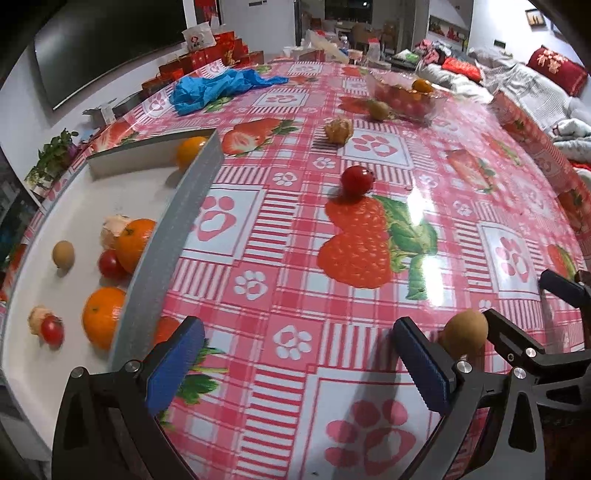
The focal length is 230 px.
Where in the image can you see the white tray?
[66, 206]

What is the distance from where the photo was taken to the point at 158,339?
0.111 metres

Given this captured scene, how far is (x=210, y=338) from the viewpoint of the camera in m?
0.113

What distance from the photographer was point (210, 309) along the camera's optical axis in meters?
0.122

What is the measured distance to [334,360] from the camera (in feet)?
0.347

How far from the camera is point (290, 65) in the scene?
43.0 centimetres

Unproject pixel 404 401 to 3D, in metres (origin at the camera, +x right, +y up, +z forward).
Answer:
(0.055, -0.077, 0.090)

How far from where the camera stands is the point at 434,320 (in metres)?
0.112

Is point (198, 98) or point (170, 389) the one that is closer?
point (170, 389)

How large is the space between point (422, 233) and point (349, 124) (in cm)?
12.3

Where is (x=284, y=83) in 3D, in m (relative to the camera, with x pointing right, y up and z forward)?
(-0.024, 0.322, 0.346)

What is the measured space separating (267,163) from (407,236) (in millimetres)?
135

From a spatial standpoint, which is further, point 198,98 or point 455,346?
point 198,98

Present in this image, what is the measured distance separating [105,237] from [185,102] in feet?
1.108

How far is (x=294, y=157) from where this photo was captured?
19.7 centimetres

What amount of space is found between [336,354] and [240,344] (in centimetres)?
5.0

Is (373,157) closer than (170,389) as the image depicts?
No

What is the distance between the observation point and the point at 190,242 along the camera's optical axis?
0.488ft
